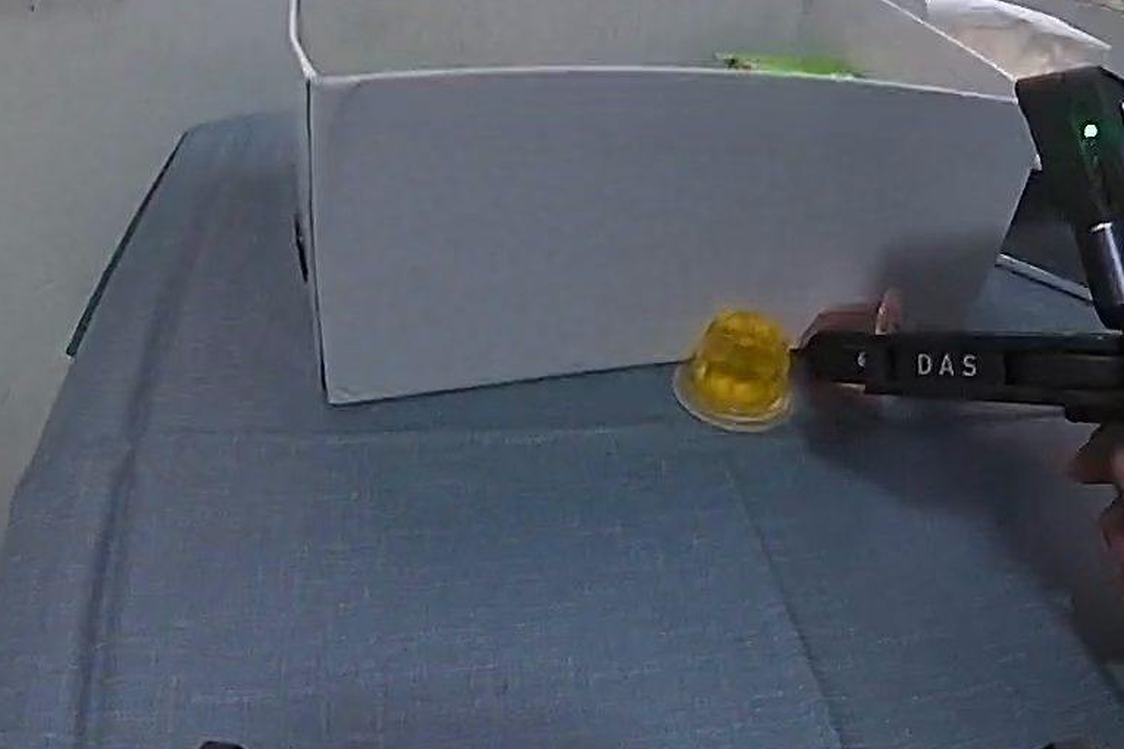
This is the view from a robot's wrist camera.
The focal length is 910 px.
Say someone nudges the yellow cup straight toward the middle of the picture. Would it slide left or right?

left

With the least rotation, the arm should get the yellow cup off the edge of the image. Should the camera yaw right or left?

left

